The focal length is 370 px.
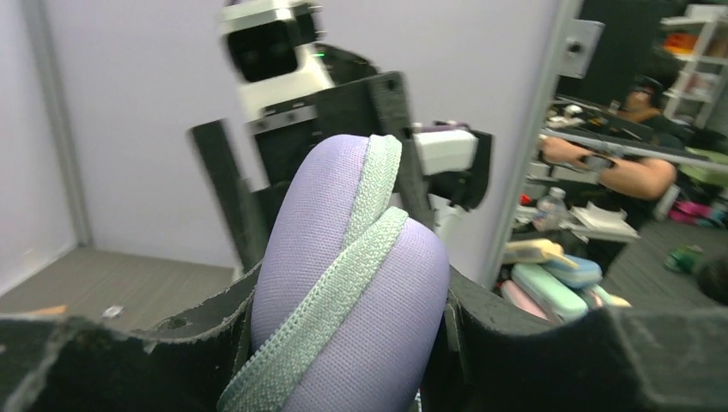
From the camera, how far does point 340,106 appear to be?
0.236 m

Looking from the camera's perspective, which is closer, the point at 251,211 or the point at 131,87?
the point at 251,211

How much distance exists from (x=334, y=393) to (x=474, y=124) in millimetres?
763

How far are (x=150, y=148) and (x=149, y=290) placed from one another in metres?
0.315

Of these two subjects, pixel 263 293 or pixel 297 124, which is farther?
pixel 297 124

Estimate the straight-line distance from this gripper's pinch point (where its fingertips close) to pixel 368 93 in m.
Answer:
0.123

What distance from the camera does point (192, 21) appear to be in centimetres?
72.5

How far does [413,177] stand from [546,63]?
2.112 feet

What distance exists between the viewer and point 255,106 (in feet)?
0.791

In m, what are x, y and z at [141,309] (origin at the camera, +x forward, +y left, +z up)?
(0.729, 0.441, -0.203)

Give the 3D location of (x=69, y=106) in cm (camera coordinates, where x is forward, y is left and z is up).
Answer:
(80.9, 65.0, 22.1)

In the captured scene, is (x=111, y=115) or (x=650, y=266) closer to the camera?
(x=111, y=115)

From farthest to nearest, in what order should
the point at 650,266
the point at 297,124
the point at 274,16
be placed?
1. the point at 650,266
2. the point at 297,124
3. the point at 274,16

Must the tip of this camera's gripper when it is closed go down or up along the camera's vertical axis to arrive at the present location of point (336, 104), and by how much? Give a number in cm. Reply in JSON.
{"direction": "up", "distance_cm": 8.3}

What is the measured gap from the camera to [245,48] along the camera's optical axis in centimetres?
21.7

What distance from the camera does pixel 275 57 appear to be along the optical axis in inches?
8.98

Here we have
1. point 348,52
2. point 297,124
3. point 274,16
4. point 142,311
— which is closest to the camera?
point 274,16

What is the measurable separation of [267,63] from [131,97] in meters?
0.729

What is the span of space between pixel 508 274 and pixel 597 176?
0.318m

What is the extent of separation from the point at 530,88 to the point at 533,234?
446 millimetres

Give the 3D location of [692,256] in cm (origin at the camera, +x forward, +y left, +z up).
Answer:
(284.9, -255.0, -38.2)

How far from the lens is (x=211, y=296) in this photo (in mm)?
91

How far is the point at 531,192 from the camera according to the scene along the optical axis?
117.7cm

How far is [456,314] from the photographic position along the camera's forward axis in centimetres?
9.7

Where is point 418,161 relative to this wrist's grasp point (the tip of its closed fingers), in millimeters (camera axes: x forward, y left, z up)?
(68, -35, 45)

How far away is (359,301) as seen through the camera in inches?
3.08

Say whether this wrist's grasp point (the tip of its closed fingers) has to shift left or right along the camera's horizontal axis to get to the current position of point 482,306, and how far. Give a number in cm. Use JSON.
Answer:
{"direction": "right", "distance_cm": 3.1}
